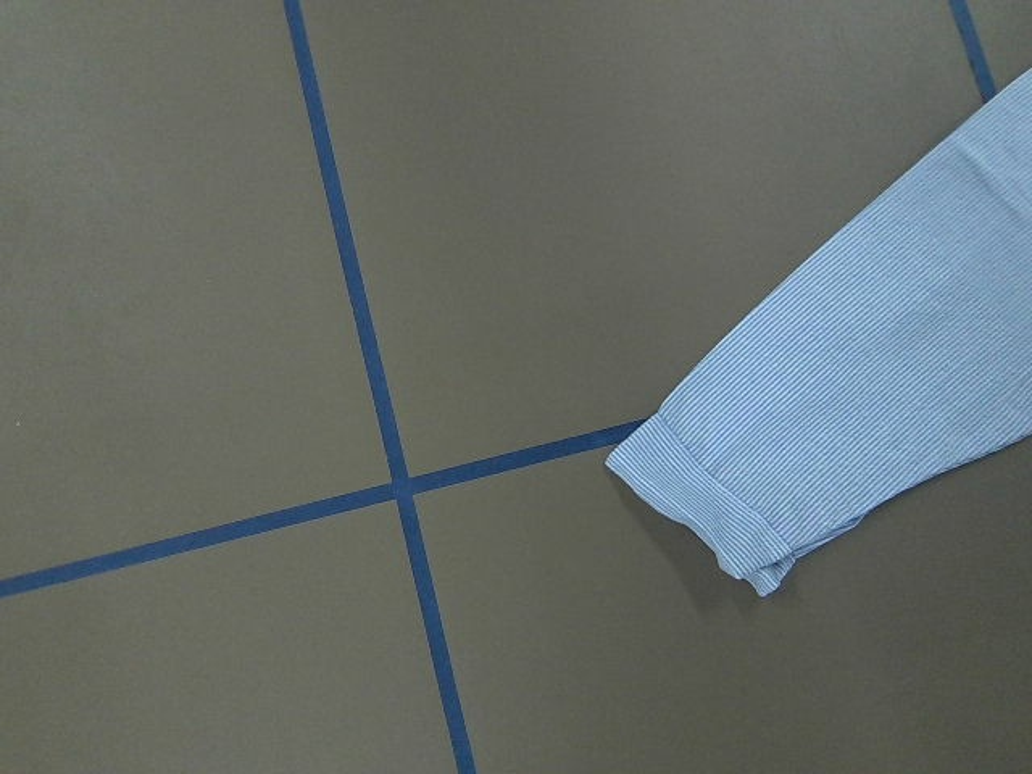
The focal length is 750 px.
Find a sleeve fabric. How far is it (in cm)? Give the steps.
Position in the image: (876, 374)
Endpoints: (811, 258), (982, 453)
Size in the image = √((982 - 811)² + (453 - 258)²) = 259 px
Physical size ≈ 14.6 cm
Distance from the camera = focal length · physical size / size in the image = 750 · 14.6 / 259 = 42.3 cm
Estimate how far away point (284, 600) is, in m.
0.43
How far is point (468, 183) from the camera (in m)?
0.45
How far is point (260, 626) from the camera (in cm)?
43.1
